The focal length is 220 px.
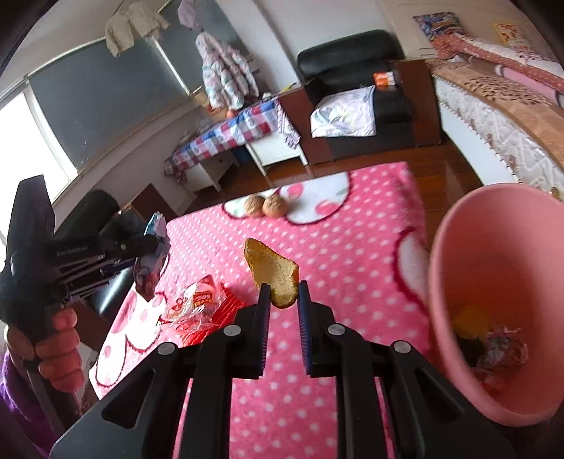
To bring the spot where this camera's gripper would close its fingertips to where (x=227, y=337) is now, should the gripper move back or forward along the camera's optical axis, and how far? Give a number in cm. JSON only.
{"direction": "back", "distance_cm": 5.8}

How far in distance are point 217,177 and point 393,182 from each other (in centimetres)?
191.0

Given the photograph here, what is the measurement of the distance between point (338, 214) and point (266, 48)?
1.886 metres

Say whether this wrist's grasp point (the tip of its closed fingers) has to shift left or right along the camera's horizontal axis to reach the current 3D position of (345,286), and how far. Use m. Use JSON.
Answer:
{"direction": "right", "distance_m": 0.058}

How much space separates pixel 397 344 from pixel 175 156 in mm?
2076

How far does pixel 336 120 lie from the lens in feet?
3.593

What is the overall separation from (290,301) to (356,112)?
1210 mm

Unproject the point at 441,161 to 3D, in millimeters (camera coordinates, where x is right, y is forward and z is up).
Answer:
(867, 912, 392)

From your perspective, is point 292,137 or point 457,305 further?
point 292,137

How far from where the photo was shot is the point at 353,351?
0.208ft

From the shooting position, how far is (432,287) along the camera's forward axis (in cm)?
11.9

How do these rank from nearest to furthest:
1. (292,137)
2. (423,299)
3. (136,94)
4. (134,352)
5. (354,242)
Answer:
(423,299) → (354,242) → (134,352) → (292,137) → (136,94)

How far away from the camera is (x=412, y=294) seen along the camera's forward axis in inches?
5.83

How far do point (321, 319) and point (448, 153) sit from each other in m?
1.346

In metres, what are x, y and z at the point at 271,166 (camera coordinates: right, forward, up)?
(-0.099, 1.757, 0.548)

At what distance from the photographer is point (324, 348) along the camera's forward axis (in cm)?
7.1

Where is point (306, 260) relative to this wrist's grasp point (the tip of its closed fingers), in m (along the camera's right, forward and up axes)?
(0.025, 0.114, 0.006)

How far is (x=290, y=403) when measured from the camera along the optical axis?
13.7 centimetres

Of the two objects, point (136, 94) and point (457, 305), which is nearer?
point (457, 305)

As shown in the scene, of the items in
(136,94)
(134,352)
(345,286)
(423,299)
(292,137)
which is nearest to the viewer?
(423,299)

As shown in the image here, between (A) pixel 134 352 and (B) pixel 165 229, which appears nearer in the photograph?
(B) pixel 165 229

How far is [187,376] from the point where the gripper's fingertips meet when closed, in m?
0.079

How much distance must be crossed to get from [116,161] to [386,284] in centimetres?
201.3

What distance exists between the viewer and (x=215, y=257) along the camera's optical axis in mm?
324

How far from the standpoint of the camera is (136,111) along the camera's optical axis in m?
1.484

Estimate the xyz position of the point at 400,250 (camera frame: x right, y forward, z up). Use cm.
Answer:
(11.0, 18.1, -1.7)

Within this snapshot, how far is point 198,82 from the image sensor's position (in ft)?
6.133
